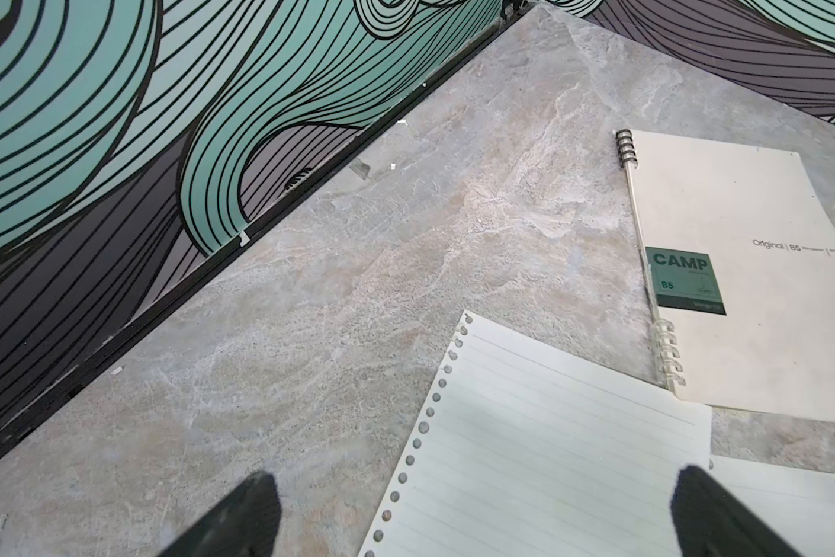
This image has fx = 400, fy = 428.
Query: With image x growing to the right, if the target is the lined page seen at <527, 498> and the gripper is at the beige CAMP notebook seen at <768, 330>, is the error (target x minus gripper x) positive or negative?
Result: Negative
Query: A gripper heading camera-left to come level with the beige CAMP notebook seen at <768, 330> halts here. Which error is this, stopped short or overshot?
Result: Overshot
Query: After a quarter turn clockwise of the image, which of the beige CAMP notebook seen at <768, 330> or the lined page seen at <527, 498> lies closer to the left edge?
Result: The lined page
